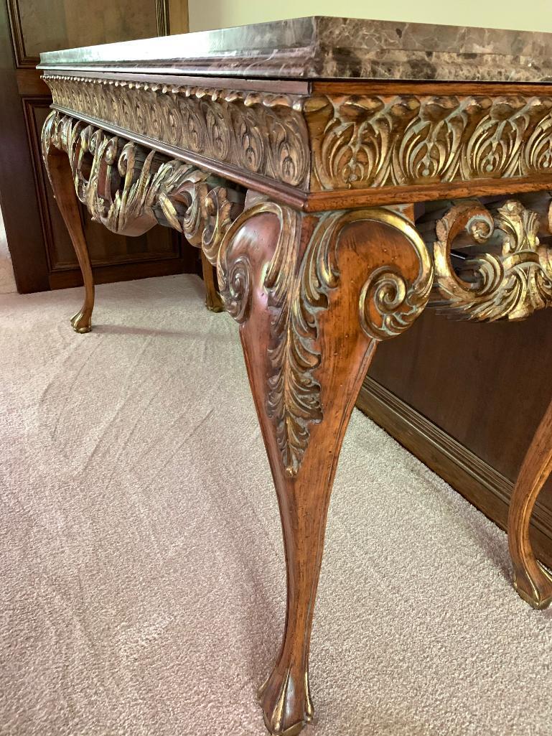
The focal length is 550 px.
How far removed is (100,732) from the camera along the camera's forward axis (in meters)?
0.64

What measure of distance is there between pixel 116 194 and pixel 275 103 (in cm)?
50

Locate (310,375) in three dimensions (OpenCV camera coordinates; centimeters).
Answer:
(3, 1, 44)

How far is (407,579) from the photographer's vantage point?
863 mm

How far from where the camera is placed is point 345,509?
999 millimetres

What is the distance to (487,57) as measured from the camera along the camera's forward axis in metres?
0.40

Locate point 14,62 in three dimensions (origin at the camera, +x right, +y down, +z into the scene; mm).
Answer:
(-780, -913, 1642)

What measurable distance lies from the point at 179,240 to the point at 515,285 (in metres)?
1.76

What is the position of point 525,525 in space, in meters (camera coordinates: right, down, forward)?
(0.37, 0.23, 0.81)

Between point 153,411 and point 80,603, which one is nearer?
point 80,603

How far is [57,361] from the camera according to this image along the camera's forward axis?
1489 mm

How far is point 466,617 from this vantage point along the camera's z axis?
803 millimetres

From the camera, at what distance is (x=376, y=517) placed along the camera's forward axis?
3.23 feet

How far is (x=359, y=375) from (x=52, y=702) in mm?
576

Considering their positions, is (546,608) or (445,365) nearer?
(546,608)

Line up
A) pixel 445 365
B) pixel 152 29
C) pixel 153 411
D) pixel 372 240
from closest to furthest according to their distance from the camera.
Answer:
1. pixel 372 240
2. pixel 445 365
3. pixel 153 411
4. pixel 152 29

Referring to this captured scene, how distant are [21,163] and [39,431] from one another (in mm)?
1021

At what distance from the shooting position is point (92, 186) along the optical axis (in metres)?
0.92

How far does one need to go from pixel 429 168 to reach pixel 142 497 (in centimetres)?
79

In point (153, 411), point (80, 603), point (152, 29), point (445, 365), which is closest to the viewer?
point (80, 603)

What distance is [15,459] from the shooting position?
1112mm

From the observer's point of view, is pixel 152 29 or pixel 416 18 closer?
pixel 416 18

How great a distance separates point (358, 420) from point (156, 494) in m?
0.49
